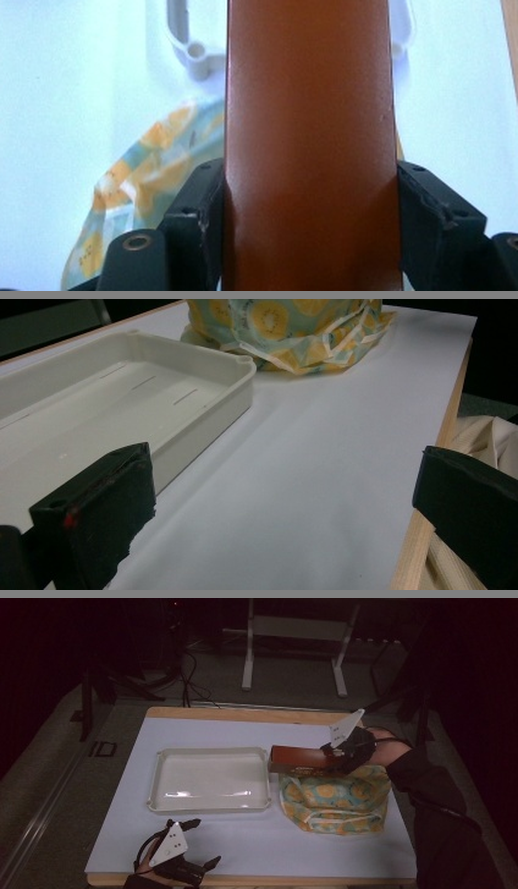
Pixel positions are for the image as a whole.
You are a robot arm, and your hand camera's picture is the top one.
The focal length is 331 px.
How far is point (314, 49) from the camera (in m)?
0.086
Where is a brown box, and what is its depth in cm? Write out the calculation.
Position in the image: (306, 176)
Edge pixels: (226, 169), (395, 169)
Apparent size = 395 - 226 = 169 px
Real size ≈ 4.3 cm
Depth = focal length × real size / apparent size = 331 × 4.3 / 169 = 8.4 cm
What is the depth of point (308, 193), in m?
0.082
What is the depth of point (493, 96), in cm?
33.1
